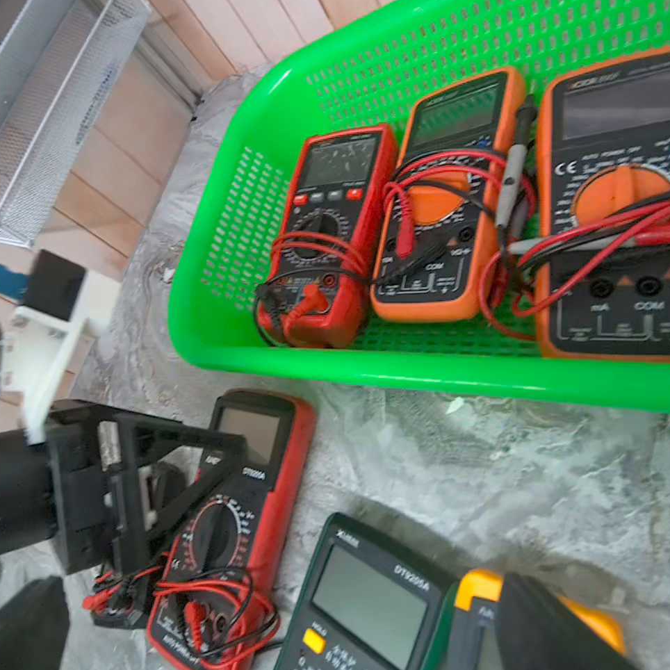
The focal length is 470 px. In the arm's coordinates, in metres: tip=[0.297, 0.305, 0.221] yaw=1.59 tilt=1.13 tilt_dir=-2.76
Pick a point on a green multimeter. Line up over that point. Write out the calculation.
Green multimeter: at (359, 623)
Where the gripper would land: (531, 630)
Error right in the image ≈ -0.084 m
Error up in the image ≈ 0.004 m
Image right, in the arm's axes = (cos(yaw), sin(yaw)) = (cos(1.59), sin(1.59)) = (-0.019, 1.000)
Image up, in the arm's axes = (-sin(yaw), cos(yaw)) = (-1.000, -0.019)
Move = error right × image right + error up × image up = -0.084 × (-0.019, 1.000) + 0.004 × (-1.000, -0.019) = (-0.002, -0.084) m
Goal = tip + move = (0.297, 0.305) + (-0.002, -0.084) = (0.295, 0.221) m
Length of the move = √((-0.002)² + (-0.084)²) = 0.084 m
Lined up before moving (within 0.02 m)? 0.084 ≥ 0.02, so no
